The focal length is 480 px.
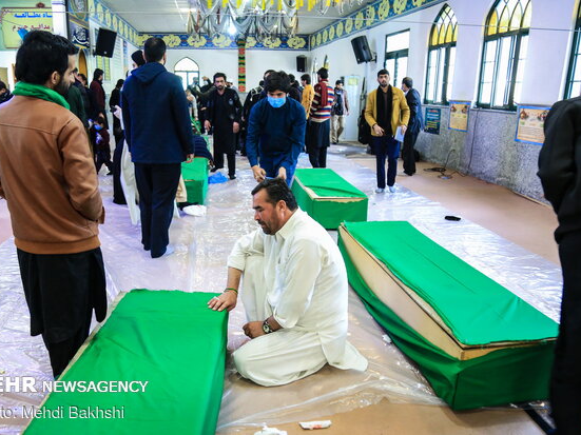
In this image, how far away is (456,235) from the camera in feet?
14.1

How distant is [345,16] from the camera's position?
12834mm

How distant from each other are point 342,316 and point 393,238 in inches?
43.6

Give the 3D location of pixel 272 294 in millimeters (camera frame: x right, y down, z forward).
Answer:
(-80, 341, 2133)

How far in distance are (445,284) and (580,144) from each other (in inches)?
40.3

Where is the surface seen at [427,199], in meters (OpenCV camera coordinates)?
(1.60, -0.21, 5.66)

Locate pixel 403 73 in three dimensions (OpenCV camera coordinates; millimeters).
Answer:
(2253, -2890, 9699)

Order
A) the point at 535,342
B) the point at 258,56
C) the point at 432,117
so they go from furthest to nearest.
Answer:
the point at 258,56 > the point at 432,117 > the point at 535,342

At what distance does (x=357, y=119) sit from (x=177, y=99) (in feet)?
30.4

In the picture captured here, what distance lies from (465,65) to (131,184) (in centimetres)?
552

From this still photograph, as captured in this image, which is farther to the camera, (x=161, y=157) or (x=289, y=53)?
(x=289, y=53)

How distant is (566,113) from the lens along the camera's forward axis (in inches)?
61.8

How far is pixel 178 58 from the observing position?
1744 centimetres

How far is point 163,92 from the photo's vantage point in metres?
3.26

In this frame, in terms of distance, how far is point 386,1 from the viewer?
392 inches

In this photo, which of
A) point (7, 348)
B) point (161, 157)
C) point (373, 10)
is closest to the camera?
point (7, 348)

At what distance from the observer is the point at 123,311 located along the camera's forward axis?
209 centimetres

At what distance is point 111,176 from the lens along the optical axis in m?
6.74

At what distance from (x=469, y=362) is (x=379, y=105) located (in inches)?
161

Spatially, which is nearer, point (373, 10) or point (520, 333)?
point (520, 333)

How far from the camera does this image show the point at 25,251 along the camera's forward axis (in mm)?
1697

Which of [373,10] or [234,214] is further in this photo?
[373,10]

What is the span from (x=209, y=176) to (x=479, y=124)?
13.0ft
